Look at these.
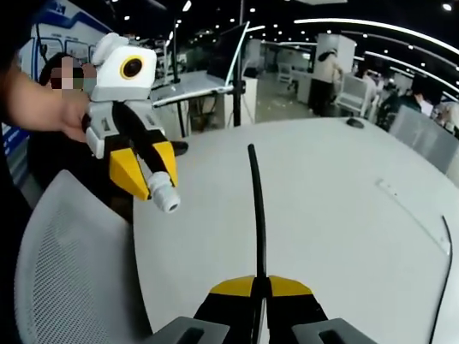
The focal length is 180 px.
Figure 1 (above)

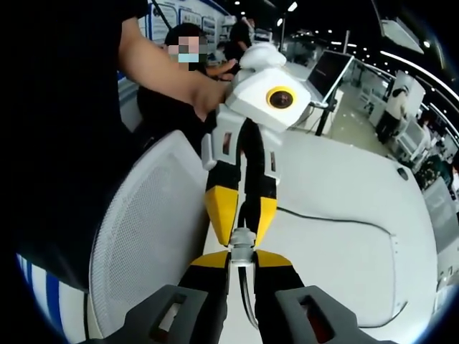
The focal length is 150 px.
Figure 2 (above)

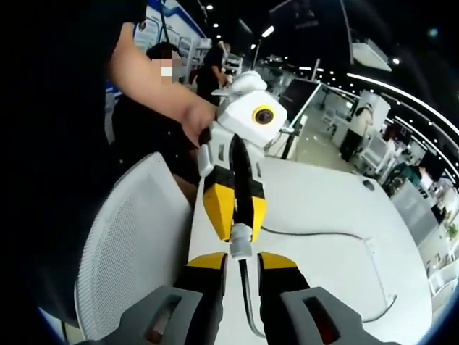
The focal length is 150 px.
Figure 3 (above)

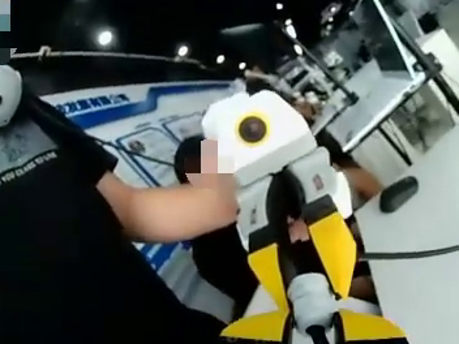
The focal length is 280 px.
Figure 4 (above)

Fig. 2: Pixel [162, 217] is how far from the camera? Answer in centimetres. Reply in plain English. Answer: About 27.4 centimetres from the camera.
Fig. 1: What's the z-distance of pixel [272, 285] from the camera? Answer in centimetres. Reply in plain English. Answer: The camera is 8.0 centimetres from pixel [272, 285].
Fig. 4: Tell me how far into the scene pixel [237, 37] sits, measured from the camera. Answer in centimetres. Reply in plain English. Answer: The depth is 140.0 centimetres.
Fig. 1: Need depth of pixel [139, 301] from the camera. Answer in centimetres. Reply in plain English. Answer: Depth: 20.3 centimetres.
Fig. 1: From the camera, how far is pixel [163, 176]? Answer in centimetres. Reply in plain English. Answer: The camera is 14.1 centimetres from pixel [163, 176].
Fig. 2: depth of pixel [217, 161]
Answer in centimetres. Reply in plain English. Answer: I'd estimate 12.5 centimetres.
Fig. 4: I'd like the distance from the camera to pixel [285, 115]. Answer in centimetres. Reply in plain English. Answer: Depth: 20.4 centimetres.
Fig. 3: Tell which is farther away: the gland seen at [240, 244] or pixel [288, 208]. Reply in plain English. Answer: That would be pixel [288, 208].
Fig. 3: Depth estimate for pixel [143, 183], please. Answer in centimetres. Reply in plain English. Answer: It's about 27.4 centimetres away.
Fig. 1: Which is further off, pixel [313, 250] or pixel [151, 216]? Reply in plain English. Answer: Pixel [151, 216] is deeper.
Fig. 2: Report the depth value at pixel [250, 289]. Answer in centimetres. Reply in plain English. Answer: The depth is 23.4 centimetres.
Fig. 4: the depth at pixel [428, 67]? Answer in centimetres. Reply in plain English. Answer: The depth is 52.9 centimetres.
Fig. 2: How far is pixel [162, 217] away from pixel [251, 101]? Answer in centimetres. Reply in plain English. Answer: It's about 26.5 centimetres.
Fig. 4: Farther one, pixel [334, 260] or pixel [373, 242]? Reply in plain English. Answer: Pixel [373, 242] is further away.
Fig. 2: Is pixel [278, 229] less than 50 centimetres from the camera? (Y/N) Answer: Y.
